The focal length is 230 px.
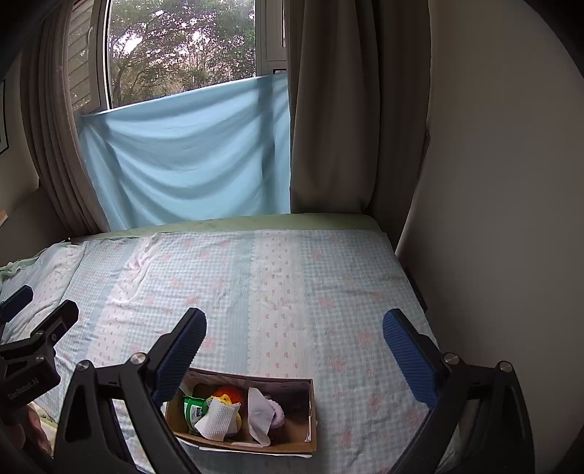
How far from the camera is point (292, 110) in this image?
74.4 cm

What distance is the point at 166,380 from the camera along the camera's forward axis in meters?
0.07

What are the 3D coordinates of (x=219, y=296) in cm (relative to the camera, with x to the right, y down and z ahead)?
(-22.7, 15.0, 66.6)

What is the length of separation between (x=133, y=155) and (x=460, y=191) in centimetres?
147.5

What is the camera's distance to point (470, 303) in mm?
537

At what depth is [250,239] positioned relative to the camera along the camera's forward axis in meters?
0.85

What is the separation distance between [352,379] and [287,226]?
62.8 centimetres

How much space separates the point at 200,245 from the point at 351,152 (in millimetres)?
689

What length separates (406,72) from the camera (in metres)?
0.56

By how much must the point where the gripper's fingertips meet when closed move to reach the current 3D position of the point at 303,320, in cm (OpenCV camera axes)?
(3.0, 16.4, 47.3)

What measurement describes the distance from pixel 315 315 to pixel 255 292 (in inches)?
7.73

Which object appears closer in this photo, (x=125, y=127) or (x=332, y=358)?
(x=332, y=358)

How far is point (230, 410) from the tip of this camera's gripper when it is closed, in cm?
36.6

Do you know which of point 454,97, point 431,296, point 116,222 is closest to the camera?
point 454,97

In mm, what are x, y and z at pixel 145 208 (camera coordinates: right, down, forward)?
(-866, -242, 1105)

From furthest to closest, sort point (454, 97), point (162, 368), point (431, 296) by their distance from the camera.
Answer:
point (431, 296) > point (454, 97) > point (162, 368)

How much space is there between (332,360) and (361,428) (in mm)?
199

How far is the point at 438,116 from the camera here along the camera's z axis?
23.73 inches

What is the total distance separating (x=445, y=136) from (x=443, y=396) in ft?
2.86

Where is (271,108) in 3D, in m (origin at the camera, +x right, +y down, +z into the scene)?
(-0.096, -0.631, 0.861)

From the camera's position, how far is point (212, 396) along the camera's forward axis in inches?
15.65

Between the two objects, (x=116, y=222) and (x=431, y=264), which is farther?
(x=116, y=222)

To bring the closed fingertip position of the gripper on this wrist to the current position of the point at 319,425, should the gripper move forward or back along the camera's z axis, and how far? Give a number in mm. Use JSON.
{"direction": "forward", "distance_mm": 254}

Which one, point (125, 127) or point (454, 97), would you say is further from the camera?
point (125, 127)

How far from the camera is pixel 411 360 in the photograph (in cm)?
8.0

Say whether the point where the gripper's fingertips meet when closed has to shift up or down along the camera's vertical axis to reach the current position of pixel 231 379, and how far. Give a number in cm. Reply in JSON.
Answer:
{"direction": "down", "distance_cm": 24.4}

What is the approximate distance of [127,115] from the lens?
2.444ft
